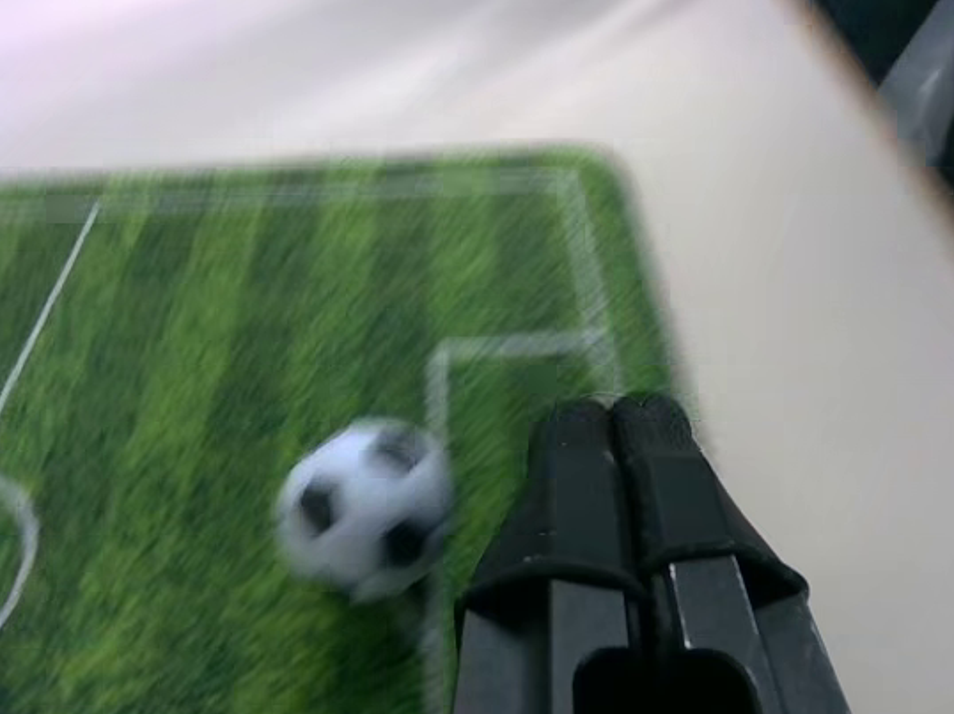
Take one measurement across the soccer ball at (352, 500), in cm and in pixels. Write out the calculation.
True size ≈ 2.5 cm
Opposite edges: (290, 474), (443, 539)
Size in the image = sqrt((443 - 290)^2 + (539 - 474)^2) = 166 px
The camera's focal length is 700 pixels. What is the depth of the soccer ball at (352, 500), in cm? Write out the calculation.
Depth = focal length * true size / size in the image = 700 * 2.5 / 166 = 10.5 cm
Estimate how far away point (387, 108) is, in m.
0.196
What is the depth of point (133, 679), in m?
0.100
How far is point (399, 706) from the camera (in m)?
0.096
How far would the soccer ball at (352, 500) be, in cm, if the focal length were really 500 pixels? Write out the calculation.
Depth = focal length * true size / size in the image = 500 * 2.5 / 166 = 7.5 cm
